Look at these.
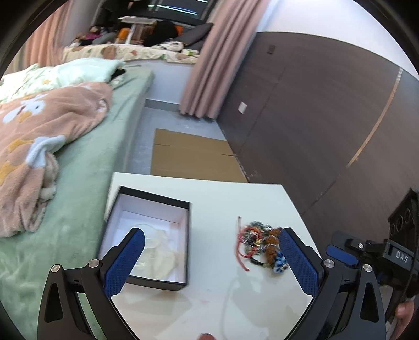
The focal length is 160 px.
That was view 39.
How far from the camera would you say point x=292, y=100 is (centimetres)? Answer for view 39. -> 81.0
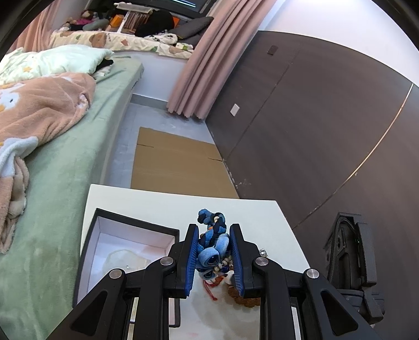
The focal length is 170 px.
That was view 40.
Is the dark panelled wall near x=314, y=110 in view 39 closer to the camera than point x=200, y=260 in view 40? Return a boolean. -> false
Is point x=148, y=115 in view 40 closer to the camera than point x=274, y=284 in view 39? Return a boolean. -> false
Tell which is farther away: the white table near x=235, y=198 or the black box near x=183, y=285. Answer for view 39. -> white table
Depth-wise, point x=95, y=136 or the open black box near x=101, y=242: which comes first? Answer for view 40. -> open black box near x=101, y=242
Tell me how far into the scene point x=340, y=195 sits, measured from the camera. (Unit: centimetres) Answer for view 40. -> 54.9
